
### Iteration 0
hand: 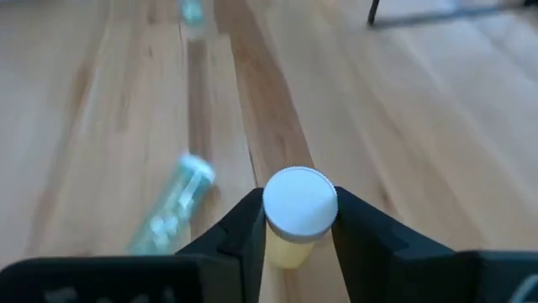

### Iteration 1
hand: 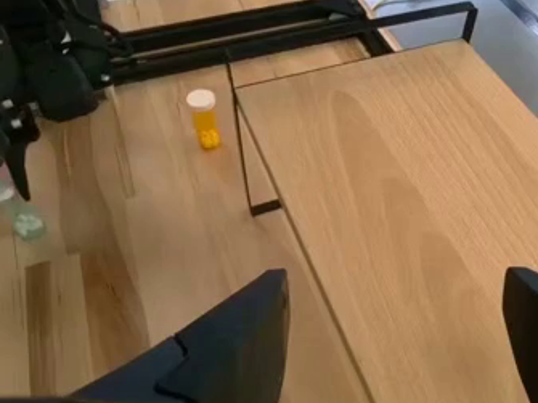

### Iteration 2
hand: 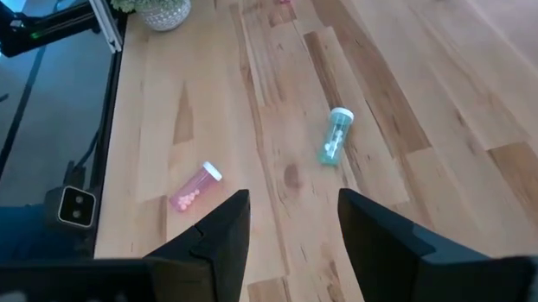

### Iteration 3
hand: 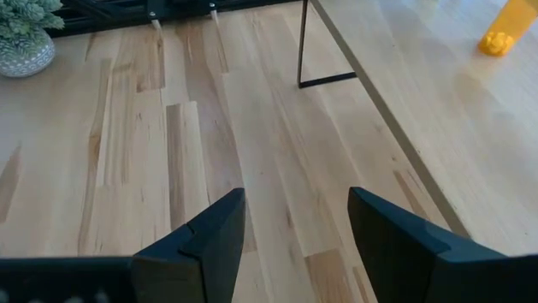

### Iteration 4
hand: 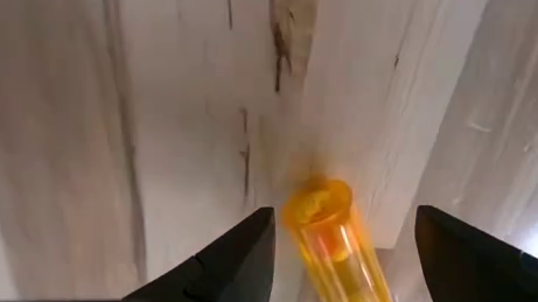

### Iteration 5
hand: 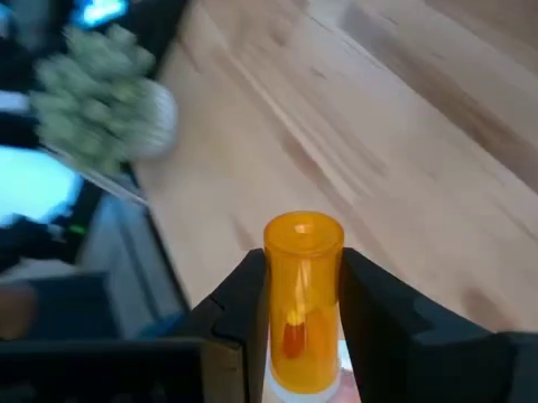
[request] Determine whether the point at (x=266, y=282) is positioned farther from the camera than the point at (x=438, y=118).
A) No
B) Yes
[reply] A) No
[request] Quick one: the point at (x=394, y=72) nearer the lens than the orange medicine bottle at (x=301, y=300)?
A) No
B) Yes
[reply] A) No
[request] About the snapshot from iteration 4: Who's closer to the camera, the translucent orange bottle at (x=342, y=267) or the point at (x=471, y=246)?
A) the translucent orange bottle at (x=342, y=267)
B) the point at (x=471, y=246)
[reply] B) the point at (x=471, y=246)
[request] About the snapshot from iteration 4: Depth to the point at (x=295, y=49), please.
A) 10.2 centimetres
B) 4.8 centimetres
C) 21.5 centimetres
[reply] A) 10.2 centimetres
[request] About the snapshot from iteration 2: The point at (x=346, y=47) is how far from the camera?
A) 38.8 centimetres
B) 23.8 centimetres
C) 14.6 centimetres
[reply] A) 38.8 centimetres
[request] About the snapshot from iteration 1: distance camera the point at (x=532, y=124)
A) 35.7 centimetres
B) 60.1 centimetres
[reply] A) 35.7 centimetres
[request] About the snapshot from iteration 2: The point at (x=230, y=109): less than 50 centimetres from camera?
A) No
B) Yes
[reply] B) Yes
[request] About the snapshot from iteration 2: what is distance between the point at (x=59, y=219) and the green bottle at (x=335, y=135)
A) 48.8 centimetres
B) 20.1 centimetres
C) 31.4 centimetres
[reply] C) 31.4 centimetres
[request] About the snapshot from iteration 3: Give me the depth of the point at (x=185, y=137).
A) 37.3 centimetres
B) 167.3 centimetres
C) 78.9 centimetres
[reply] A) 37.3 centimetres
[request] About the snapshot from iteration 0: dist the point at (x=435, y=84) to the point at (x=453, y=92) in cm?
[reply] 1.6 centimetres.
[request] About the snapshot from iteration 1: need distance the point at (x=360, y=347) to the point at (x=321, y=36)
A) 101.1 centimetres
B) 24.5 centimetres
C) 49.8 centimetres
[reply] C) 49.8 centimetres
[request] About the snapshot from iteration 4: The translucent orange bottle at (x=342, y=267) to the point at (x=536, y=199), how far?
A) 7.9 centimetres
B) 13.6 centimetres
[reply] A) 7.9 centimetres
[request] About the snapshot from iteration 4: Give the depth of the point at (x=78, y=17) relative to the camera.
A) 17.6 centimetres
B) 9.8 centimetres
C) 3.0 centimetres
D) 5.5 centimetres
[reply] B) 9.8 centimetres
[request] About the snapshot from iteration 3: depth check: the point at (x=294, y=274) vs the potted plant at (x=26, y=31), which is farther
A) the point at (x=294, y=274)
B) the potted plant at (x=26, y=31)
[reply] B) the potted plant at (x=26, y=31)
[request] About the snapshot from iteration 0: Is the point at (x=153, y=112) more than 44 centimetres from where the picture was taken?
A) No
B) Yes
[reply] A) No
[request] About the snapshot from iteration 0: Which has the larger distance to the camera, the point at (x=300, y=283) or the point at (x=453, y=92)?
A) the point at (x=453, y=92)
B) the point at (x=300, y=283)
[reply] A) the point at (x=453, y=92)
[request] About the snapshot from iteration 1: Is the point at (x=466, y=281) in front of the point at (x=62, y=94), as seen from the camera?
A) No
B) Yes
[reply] B) Yes
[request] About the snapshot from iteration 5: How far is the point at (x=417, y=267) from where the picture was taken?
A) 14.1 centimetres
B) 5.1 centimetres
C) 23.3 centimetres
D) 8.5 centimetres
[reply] C) 23.3 centimetres
